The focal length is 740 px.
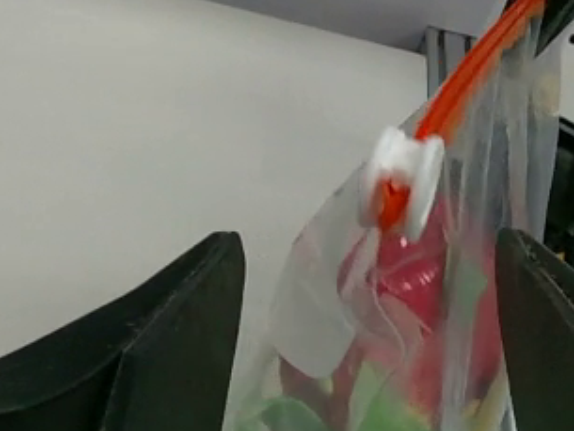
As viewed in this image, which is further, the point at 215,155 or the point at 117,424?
the point at 215,155

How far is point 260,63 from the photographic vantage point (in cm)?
66.9

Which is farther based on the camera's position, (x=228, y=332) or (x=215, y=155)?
(x=215, y=155)

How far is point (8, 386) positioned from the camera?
7.7 centimetres

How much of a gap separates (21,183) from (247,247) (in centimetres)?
16.1

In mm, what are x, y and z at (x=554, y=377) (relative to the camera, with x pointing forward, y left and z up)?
(101, -37, -23)

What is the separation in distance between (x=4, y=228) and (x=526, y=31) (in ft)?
1.302

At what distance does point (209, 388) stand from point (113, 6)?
0.617 m

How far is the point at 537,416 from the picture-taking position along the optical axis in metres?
0.113

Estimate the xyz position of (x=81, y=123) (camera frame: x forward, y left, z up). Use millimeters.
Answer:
(575, 156, 71)

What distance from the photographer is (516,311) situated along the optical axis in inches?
4.99

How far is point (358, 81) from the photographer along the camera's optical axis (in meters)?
0.681

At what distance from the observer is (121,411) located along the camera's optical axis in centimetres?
8.4

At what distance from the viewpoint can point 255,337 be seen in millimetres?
477

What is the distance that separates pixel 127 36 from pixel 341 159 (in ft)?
0.733

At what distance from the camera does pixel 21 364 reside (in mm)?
87

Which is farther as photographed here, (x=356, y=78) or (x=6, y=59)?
(x=356, y=78)

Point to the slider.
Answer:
(399, 164)
